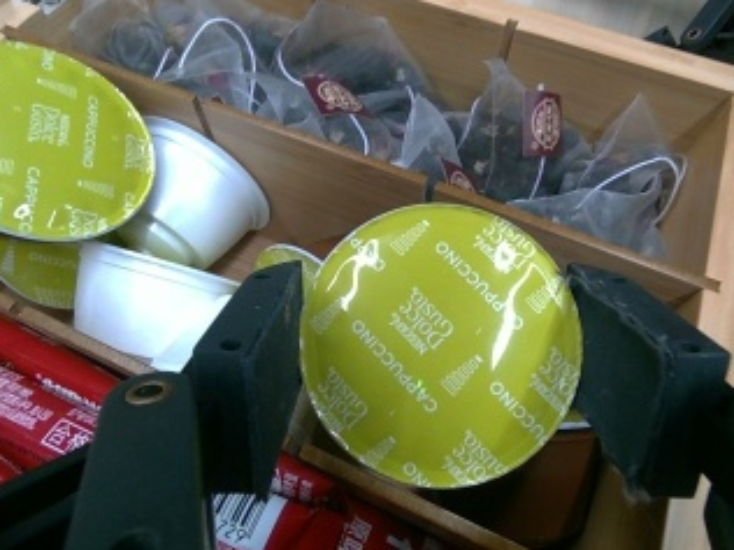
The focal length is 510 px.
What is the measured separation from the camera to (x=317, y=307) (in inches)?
3.39

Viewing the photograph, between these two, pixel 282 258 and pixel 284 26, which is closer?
pixel 282 258

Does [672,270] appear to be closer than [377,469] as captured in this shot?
No

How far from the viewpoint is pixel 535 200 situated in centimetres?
15.8

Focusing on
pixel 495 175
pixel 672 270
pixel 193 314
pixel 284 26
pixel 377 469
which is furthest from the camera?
pixel 284 26

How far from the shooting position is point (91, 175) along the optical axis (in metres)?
0.133

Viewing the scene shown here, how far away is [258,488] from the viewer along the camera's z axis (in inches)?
2.91

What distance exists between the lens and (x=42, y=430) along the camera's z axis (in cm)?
10.5

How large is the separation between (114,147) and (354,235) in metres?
0.088

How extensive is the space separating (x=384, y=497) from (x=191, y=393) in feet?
0.119

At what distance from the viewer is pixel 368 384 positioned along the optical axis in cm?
8.2

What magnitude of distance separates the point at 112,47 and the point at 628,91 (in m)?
0.169

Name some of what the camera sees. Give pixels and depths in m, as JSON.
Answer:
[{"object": "coffee capsule", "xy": [440, 344], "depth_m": 0.081}]

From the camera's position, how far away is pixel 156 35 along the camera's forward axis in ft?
0.588

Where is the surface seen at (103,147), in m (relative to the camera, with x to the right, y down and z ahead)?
(-0.070, -0.034, 0.137)

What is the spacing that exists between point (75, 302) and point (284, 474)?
0.282 ft

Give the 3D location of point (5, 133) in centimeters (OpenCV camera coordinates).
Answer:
(-8.5, -3.4, 12.3)

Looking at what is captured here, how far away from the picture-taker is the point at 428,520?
82mm
